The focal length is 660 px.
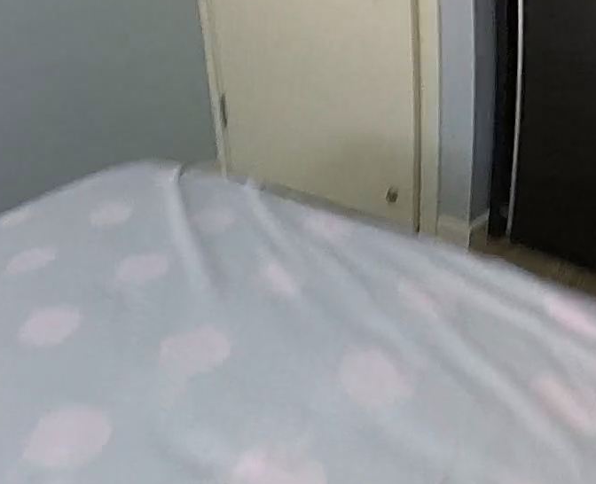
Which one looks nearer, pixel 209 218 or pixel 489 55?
pixel 209 218

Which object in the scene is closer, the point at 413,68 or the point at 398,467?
the point at 398,467

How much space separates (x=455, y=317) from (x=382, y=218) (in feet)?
4.799

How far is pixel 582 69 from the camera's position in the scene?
1498mm

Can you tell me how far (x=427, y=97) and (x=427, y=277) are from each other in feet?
3.945

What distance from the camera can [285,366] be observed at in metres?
0.552

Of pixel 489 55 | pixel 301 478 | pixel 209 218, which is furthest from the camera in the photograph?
pixel 489 55

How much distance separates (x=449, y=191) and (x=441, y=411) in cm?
141.2

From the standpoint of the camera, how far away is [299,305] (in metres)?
0.641

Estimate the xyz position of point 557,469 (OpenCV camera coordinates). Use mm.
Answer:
(191, 154, 428)

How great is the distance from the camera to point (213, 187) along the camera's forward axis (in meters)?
0.944

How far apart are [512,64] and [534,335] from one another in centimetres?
125.5

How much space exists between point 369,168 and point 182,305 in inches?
57.24

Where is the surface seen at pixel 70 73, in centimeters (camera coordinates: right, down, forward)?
(-62.1, -49.9, 174.6)

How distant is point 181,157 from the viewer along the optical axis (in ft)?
7.023

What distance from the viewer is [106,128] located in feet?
6.179

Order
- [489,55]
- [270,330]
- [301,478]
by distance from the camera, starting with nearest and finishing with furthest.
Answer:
[301,478] → [270,330] → [489,55]

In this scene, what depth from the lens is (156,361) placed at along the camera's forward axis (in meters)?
0.567

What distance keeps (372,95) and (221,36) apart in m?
0.655

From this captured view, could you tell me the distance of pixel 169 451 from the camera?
1.511ft

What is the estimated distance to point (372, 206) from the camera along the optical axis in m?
2.074

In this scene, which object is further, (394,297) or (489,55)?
(489,55)

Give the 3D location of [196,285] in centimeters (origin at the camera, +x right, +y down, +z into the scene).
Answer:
(-10.6, 4.5, 68.5)
